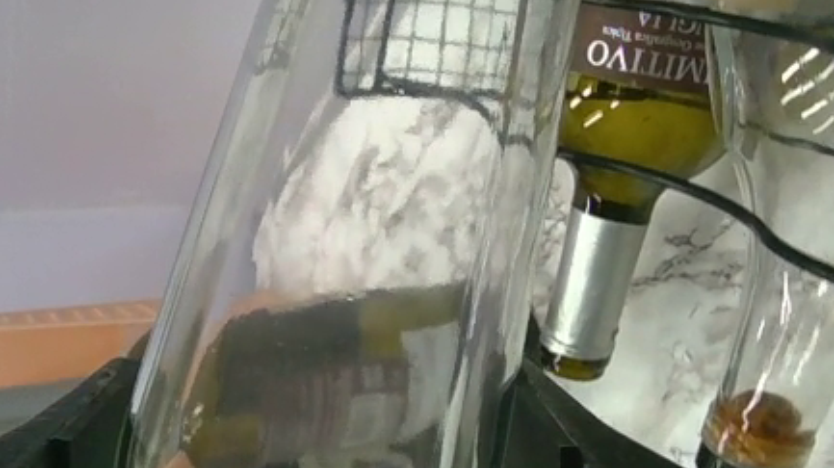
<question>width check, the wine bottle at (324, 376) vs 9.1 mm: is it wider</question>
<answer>yes</answer>
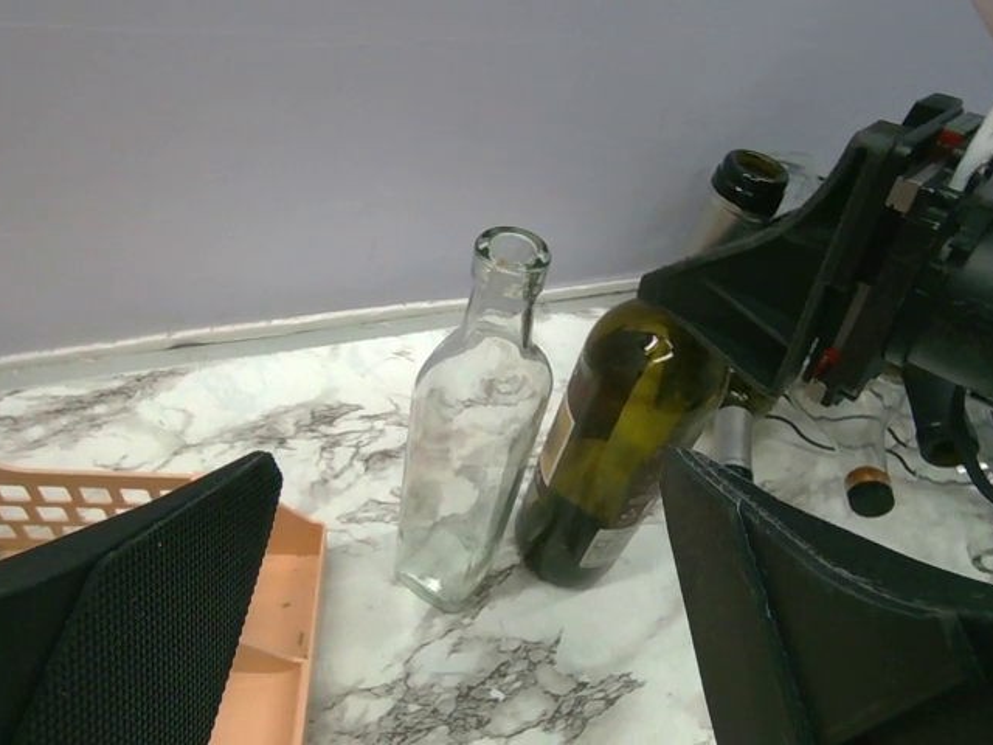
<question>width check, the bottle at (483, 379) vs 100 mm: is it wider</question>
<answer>no</answer>
